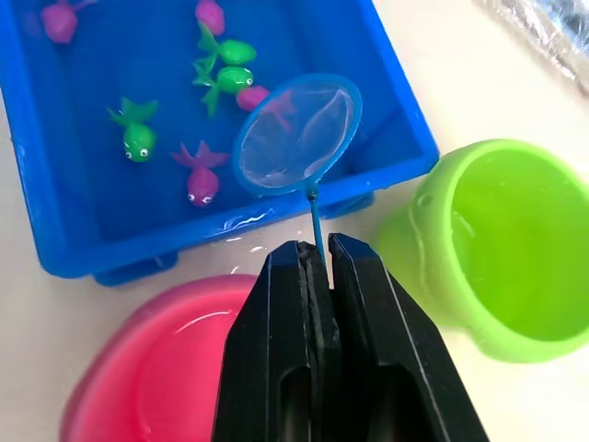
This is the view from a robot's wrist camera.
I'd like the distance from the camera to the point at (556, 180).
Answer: Around 204 millimetres.
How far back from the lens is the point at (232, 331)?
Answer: It's roughly 63 millimetres from the lens.
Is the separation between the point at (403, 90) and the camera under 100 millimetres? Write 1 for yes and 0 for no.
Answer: 0
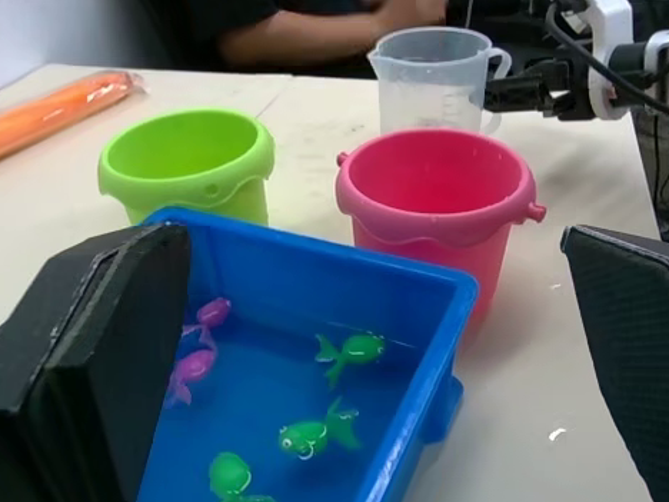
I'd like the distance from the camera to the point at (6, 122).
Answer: Around 606 millimetres.
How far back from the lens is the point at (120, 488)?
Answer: It's roughly 68 millimetres from the lens.
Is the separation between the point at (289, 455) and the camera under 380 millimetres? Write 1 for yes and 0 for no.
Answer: 1
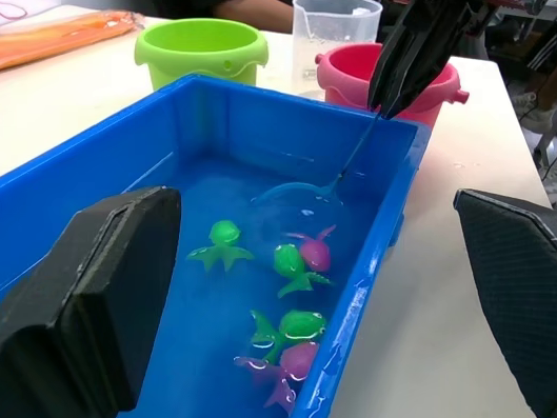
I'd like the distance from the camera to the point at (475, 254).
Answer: Around 89 millimetres.
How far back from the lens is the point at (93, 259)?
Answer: It's roughly 62 millimetres from the lens.
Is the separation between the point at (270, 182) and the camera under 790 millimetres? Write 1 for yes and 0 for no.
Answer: 1
